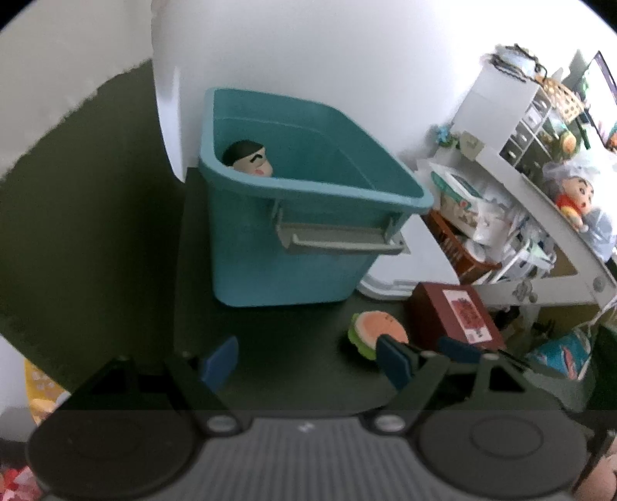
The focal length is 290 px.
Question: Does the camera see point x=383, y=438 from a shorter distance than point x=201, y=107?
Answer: Yep

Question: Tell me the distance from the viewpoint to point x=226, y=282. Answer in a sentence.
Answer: Its depth is about 9.2 inches.

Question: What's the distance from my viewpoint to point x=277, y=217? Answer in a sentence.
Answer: Its depth is about 6.9 inches.

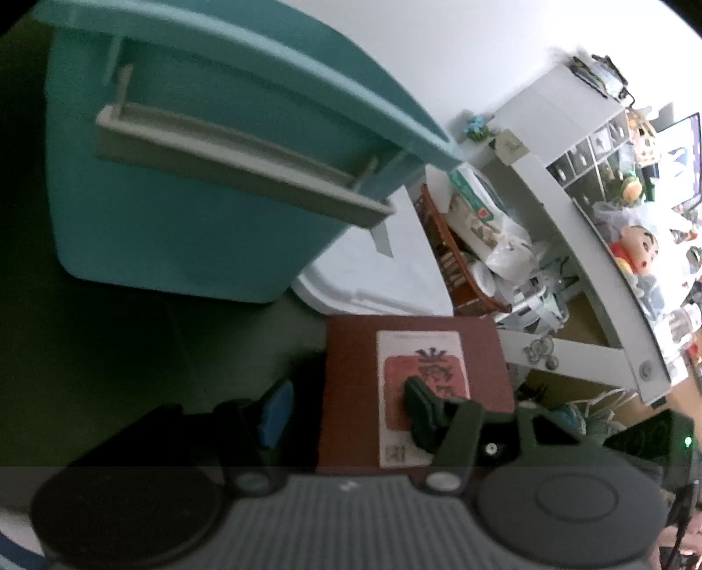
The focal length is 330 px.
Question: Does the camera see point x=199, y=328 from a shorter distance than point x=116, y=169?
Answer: Nope

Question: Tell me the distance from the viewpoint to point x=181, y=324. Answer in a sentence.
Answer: Its depth is about 6.6 inches.

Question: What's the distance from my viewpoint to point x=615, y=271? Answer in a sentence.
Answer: Its depth is about 8.0 inches.

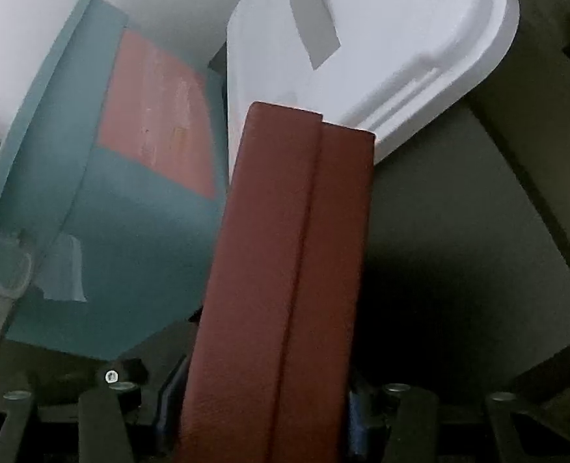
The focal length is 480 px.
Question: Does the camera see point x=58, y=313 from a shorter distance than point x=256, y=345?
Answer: Nope

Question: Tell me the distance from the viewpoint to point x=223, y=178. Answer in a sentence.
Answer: Its depth is about 12.1 inches.

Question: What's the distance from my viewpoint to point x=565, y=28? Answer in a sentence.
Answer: Its depth is about 17.8 inches.

